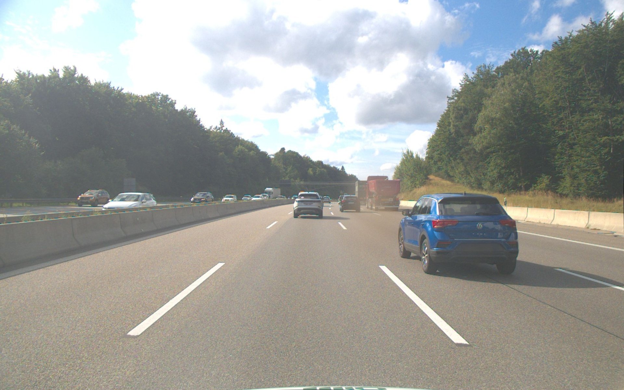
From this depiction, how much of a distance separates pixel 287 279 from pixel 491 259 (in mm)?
3541

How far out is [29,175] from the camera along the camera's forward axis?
5756 cm

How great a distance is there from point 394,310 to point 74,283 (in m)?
5.46

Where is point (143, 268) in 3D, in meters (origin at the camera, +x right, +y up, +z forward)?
(-3.59, -1.50, 10.81)

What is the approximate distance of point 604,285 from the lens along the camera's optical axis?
9080 millimetres

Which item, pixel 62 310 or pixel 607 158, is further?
pixel 607 158

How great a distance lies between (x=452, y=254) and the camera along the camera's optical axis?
8765 millimetres

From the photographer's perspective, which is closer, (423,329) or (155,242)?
(423,329)

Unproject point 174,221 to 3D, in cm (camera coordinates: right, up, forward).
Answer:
(-649, -127, 2389)

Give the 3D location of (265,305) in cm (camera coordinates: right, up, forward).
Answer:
(-71, -149, 719)

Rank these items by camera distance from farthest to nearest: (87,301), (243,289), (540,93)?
(540,93) > (243,289) > (87,301)

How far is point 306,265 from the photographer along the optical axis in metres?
11.4

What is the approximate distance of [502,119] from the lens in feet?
248

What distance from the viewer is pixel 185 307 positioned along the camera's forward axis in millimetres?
7051

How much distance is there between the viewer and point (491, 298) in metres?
8.39

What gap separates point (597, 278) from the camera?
32.5 ft

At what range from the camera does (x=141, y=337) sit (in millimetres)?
5601

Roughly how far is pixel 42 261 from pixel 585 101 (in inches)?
2562

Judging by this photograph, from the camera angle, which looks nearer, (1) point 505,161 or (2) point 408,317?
(2) point 408,317

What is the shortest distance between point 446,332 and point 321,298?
2.35 m

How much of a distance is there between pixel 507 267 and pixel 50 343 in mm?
6675

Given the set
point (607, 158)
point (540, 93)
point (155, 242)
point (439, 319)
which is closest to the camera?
point (439, 319)

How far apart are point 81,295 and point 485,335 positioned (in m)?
5.82
